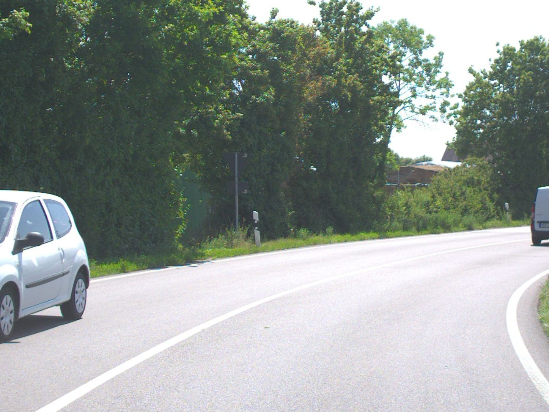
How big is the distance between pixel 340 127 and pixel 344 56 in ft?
7.77

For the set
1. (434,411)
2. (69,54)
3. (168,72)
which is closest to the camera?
(434,411)

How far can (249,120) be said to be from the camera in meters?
36.8

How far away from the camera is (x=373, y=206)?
4573 cm

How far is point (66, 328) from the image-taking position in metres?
14.2

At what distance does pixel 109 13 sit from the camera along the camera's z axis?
28.0m

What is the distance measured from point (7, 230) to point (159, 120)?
51.1 ft

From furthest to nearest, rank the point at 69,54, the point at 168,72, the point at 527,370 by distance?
the point at 168,72 → the point at 69,54 → the point at 527,370

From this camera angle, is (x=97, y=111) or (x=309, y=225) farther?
(x=309, y=225)

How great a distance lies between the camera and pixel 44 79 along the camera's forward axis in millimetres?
25212

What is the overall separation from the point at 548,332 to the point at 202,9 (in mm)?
14722

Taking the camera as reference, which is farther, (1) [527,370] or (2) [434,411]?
(1) [527,370]

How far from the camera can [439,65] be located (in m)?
49.4

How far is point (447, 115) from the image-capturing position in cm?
5069

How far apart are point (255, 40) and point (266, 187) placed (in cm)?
779

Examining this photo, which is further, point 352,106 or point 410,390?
point 352,106

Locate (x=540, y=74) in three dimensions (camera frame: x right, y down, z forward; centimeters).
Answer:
(1235, -609, 6050)

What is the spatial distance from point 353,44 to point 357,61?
599 millimetres

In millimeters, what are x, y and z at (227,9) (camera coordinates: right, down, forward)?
(-1008, -4215, 28115)

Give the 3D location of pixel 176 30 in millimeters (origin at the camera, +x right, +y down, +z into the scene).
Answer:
(-2109, -3762, 28149)

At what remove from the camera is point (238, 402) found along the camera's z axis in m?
9.52

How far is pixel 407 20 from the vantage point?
1904 inches

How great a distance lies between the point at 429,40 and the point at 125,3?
951 inches
